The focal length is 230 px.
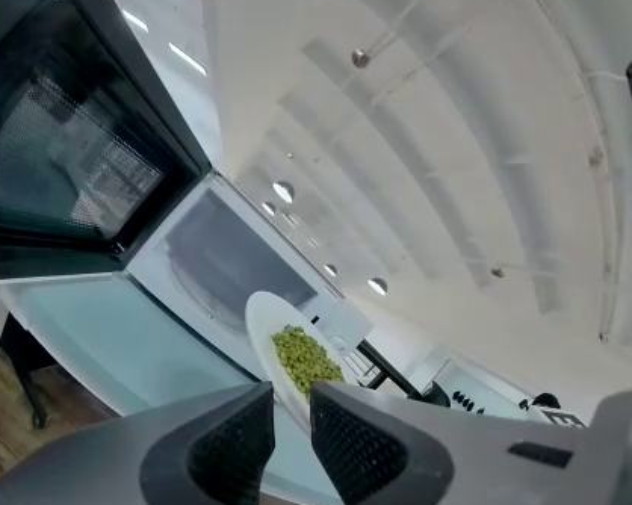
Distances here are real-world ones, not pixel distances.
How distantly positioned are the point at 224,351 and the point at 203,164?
1.081ft

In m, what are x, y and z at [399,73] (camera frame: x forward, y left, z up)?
(2.393, -1.060, 2.197)

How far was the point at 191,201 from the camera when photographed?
13.80 inches

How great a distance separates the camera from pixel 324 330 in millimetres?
409

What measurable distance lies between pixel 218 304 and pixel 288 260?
192 millimetres

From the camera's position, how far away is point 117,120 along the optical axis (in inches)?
5.85

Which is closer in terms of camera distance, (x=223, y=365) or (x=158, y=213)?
(x=158, y=213)

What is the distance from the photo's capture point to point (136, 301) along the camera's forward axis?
0.308 metres

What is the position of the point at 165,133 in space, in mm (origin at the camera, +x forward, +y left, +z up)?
(204, 159, 133)

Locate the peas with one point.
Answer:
[303, 359]

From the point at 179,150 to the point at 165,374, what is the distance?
29.1 centimetres

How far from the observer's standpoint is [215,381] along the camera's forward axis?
0.315 m

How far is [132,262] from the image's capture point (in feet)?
1.058

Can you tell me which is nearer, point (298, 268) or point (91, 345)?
point (91, 345)

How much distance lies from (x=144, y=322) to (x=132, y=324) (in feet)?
0.092

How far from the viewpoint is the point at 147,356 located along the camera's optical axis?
235 mm

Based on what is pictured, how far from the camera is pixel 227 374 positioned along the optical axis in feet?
1.189

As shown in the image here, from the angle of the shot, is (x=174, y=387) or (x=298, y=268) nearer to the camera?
(x=174, y=387)
